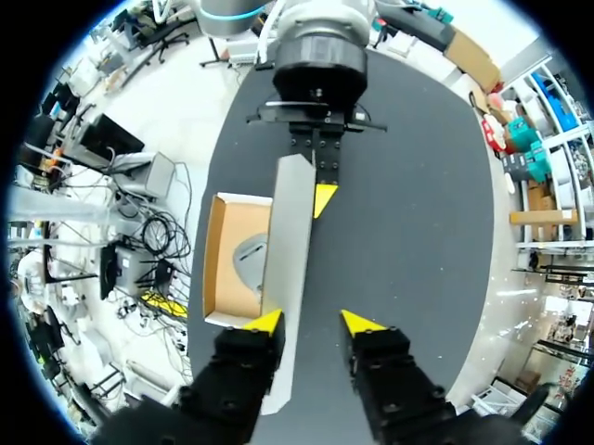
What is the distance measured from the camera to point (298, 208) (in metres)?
0.141

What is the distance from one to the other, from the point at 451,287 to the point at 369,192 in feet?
0.921

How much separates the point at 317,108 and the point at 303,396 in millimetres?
463

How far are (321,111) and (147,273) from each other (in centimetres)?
118.7

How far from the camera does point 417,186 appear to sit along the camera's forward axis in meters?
0.334

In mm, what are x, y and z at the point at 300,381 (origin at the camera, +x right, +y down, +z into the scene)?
(-20, 276, 298)

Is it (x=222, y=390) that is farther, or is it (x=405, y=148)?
(x=405, y=148)

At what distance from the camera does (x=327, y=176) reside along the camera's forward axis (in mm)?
173

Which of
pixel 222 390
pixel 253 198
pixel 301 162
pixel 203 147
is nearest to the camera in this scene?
pixel 222 390

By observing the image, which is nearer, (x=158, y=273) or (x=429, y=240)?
(x=429, y=240)

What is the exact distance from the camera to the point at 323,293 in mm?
309

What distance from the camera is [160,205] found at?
2.919 feet

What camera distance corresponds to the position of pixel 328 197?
186mm

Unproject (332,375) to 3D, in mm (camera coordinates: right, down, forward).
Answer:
(42, 267, 305)

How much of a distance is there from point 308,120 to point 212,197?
8.87 inches

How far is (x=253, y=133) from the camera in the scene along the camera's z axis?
0.308 meters

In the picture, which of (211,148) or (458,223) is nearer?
(458,223)

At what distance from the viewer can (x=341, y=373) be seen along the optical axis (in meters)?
0.306

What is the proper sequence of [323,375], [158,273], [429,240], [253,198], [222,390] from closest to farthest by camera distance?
[222,390] < [253,198] < [323,375] < [429,240] < [158,273]

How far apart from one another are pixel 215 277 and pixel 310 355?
21.3 centimetres

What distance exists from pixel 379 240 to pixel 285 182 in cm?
23.5

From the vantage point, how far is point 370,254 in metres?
0.319

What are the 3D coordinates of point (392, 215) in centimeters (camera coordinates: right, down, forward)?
(14.6, -4.0, 32.6)
